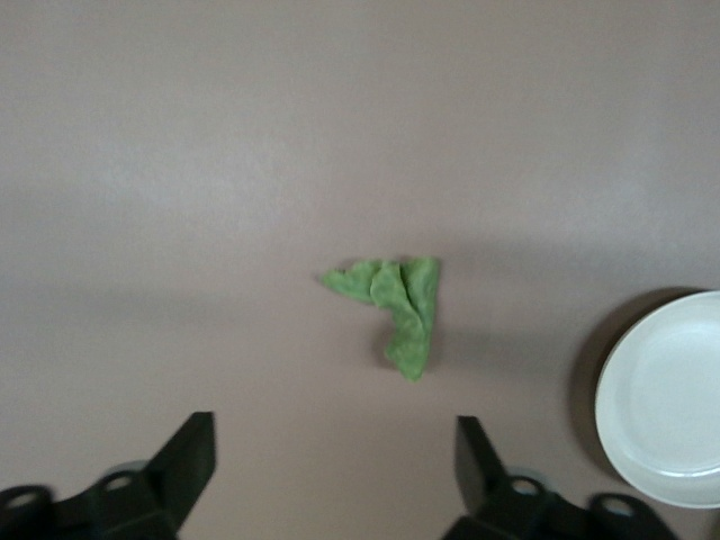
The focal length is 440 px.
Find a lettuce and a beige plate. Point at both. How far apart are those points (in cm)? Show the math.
Lettuce: at (394, 306), depth ≈ 38.3 cm
Beige plate: at (664, 399), depth ≈ 39.5 cm
Offset across the image ≈ 26.3 cm
Depth offset = 39.5 - 38.3 = 1.2 cm
Total distance = sqrt(offset across the image^2 + depth offset^2) = sqrt(26.3^2 + 1.2^2) = 26.3 cm
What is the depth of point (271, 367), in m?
0.403
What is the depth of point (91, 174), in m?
0.382
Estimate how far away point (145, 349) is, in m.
0.402
